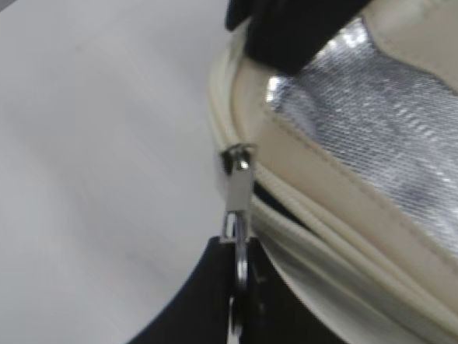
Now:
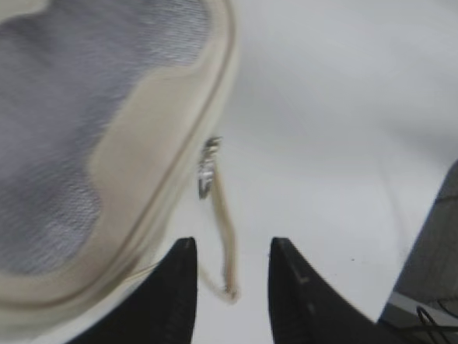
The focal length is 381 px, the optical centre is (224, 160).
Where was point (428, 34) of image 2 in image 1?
out of view
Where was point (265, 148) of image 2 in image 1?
out of view
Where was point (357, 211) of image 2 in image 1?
out of view
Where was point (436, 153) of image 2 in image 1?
out of view
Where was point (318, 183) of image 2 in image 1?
out of view
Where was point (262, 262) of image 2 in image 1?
out of view
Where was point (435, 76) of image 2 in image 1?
out of view
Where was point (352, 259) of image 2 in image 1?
out of view
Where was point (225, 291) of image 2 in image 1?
out of view
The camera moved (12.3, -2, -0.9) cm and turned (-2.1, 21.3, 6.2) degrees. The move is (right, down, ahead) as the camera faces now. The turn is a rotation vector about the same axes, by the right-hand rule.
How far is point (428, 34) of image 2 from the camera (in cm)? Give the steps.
In image 1: out of view, so can't triangulate
Depth by eye ≈ 38.8 cm
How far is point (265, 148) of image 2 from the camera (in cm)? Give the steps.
In image 1: out of view, so can't triangulate
Depth by eye ≈ 31.6 cm
